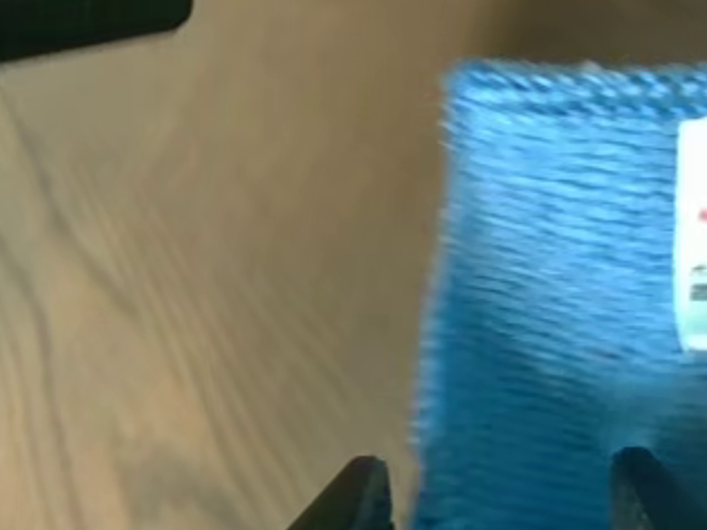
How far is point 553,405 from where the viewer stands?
11.5 cm

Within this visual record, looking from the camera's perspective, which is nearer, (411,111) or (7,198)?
(411,111)

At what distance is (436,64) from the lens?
0.226 metres

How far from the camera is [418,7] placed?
0.243 m

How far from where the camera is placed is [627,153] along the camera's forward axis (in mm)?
107

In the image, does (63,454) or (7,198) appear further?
(7,198)

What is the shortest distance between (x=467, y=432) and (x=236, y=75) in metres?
0.247

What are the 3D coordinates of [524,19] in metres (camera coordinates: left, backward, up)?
(-0.049, -0.203, 0.071)

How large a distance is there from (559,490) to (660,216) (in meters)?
0.045

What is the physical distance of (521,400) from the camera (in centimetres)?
11.6

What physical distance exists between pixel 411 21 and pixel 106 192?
0.210 m

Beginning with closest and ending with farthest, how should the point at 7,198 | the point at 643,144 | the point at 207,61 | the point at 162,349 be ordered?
the point at 643,144, the point at 162,349, the point at 207,61, the point at 7,198

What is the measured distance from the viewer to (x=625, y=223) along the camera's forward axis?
4.25 inches

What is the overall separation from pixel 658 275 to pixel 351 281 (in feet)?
0.420

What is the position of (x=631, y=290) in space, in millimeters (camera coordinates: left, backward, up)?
(-43, -109, -4)

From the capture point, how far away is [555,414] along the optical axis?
4.50 inches

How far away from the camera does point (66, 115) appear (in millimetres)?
480

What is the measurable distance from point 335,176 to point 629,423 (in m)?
0.157

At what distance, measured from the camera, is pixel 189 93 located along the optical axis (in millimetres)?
357

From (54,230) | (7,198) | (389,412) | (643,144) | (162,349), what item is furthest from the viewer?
(7,198)

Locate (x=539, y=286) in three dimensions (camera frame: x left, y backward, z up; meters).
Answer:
(-0.031, -0.116, -0.004)

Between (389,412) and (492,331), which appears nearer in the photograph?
(492,331)

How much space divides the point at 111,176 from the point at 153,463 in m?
0.174
